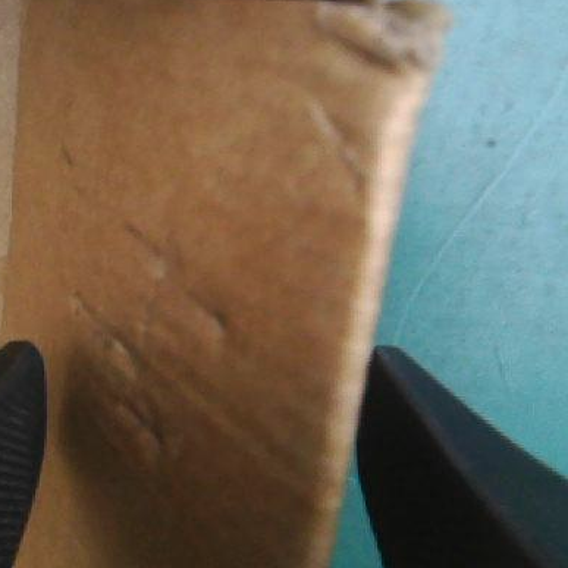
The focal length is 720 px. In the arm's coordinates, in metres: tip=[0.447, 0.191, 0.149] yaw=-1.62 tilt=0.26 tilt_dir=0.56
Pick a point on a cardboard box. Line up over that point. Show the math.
Cardboard box: pixel (200, 71)
Spot straight below the gripper: (201, 395)
Error right in the picture ≈ 0.002 m
Error up in the picture ≈ 0.054 m
Picture right, in the arm's axes = (cos(yaw), sin(yaw)) = (cos(-1.62), sin(-1.62)) = (-0.049, -0.999)
Picture up, in the arm's axes = (-sin(yaw), cos(yaw)) = (0.999, -0.049)
Move = error right × picture right + error up × picture up = 0.002 × (-0.049, -0.999) + 0.054 × (0.999, -0.049) = (0.054, -0.005) m
Goal = tip + move = (0.447, 0.191) + (0.054, -0.005) = (0.501, 0.186) m
Distance to move = √(0.054² + (-0.005)²) = 0.054 m
Lined up to begin with (within 0.02 m)? 0.054 ≥ 0.02, so no
